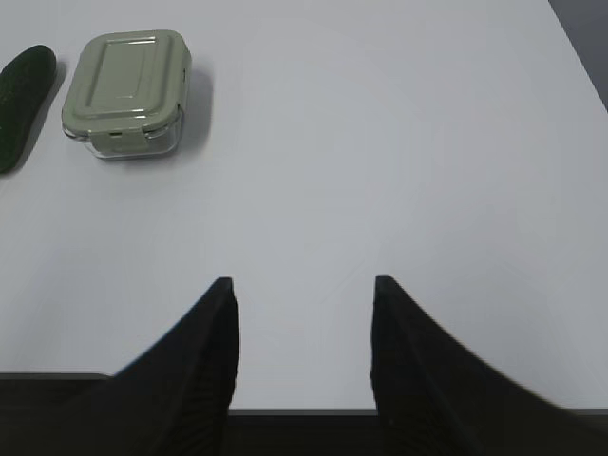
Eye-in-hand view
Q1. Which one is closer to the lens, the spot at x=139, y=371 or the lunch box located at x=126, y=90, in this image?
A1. The spot at x=139, y=371 is nearer.

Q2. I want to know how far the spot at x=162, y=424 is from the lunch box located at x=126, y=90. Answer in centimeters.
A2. approx 40.5 centimeters

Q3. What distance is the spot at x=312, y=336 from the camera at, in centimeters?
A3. 34.5 centimeters.

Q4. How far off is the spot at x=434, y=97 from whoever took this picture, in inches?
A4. The spot at x=434, y=97 sits about 19.1 inches away.

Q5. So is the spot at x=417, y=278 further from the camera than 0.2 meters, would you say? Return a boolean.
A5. true

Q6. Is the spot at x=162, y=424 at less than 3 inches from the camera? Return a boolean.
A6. true

